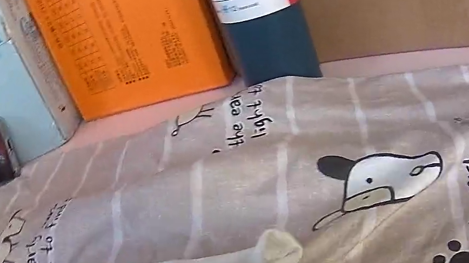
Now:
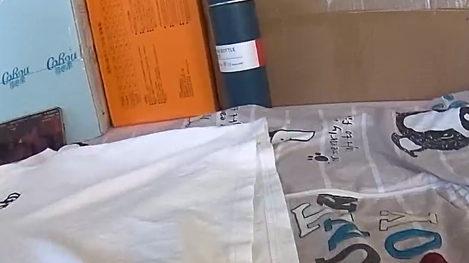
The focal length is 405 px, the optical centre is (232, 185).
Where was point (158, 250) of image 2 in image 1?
out of view
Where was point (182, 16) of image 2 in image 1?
out of view
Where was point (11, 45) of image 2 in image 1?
out of view
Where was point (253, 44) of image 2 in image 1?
out of view
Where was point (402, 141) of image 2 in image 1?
out of view
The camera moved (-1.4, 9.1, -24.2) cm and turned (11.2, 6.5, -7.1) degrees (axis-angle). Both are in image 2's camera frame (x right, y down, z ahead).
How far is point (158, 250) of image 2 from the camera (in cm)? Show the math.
In image 1: out of view, so can't triangulate
Estimated depth ≈ 27.1 cm
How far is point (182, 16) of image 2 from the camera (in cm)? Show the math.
In image 1: out of view, so can't triangulate
Estimated depth ≈ 58.8 cm
